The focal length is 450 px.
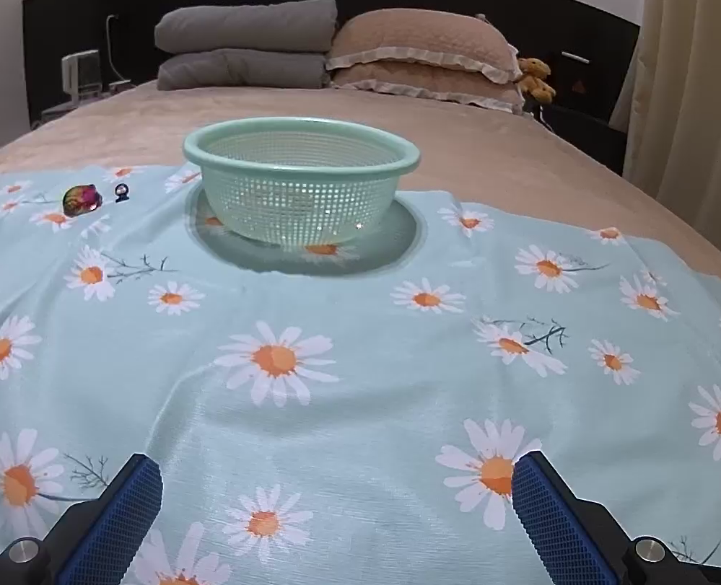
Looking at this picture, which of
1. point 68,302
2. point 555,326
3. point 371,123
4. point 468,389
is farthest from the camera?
point 371,123

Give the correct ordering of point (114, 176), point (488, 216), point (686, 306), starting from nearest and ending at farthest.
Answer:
1. point (686, 306)
2. point (488, 216)
3. point (114, 176)

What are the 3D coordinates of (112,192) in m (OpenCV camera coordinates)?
(-0.279, -0.121, 0.443)

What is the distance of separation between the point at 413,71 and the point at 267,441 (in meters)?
1.494

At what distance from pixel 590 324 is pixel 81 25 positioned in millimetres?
2379

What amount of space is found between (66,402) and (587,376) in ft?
1.003

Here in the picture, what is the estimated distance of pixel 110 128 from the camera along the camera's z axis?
771 millimetres

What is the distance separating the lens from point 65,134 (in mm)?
760

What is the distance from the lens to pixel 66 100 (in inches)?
61.01

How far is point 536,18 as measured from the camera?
155.4 centimetres

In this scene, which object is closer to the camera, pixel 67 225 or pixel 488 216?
pixel 67 225

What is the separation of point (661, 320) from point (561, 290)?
9.7 centimetres

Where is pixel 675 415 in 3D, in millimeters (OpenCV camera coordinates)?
(206, 73, 226)

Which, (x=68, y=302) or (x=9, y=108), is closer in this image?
(x=68, y=302)

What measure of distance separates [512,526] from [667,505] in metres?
0.099

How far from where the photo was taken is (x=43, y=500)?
15.1 centimetres

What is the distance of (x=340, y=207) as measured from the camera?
1.089 feet

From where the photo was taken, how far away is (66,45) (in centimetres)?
160.1

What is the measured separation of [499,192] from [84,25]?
85.24 inches

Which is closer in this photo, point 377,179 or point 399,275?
point 377,179

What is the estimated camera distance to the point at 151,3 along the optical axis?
1.536 m

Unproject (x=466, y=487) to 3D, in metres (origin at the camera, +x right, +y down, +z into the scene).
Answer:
(0.051, 0.089, 0.188)

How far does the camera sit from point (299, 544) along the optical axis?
16.2cm
